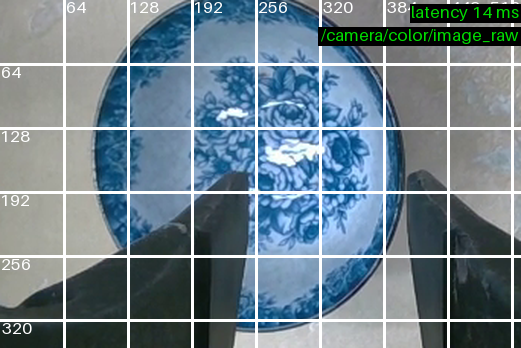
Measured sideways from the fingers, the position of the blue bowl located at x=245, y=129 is 35 millimetres to the left.
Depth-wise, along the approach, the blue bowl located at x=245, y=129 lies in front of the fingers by 75 millimetres.
